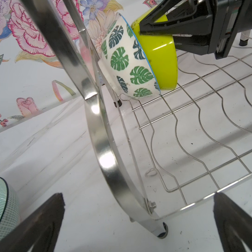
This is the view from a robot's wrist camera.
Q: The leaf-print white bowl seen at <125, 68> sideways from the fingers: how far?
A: left 1.3 centimetres
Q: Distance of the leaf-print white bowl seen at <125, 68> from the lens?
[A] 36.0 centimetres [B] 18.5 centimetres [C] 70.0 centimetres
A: [B] 18.5 centimetres
